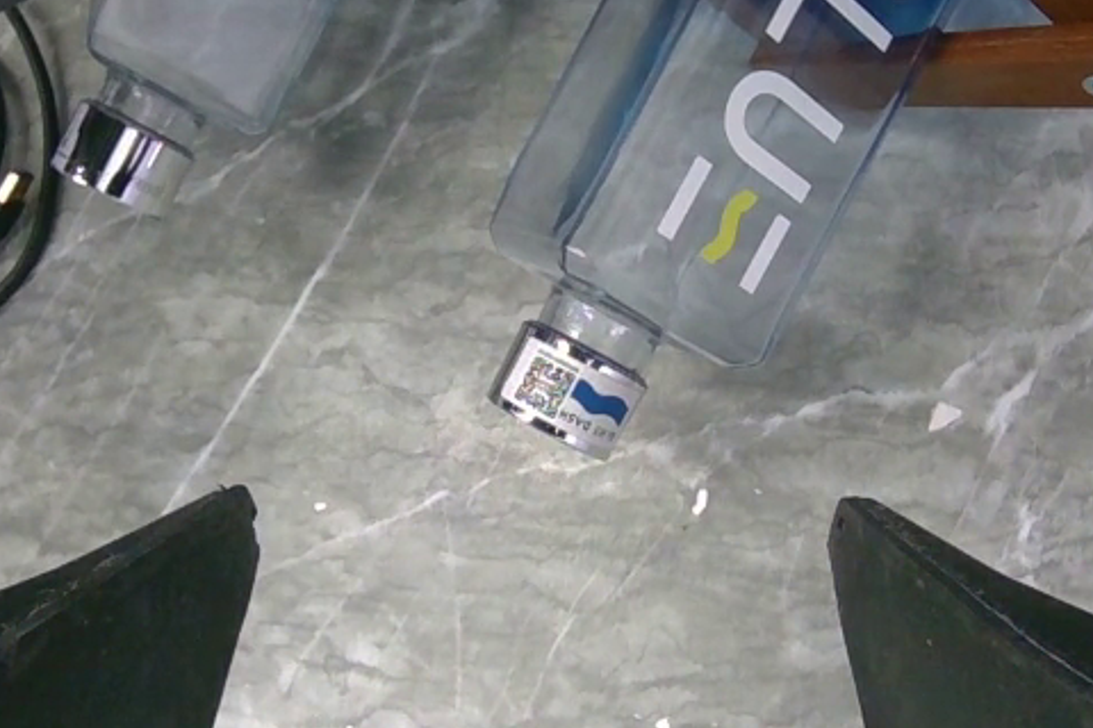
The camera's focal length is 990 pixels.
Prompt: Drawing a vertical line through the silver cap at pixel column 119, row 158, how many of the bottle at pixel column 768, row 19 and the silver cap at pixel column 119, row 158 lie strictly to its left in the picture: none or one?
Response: none

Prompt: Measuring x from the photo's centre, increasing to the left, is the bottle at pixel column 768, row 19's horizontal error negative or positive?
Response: negative

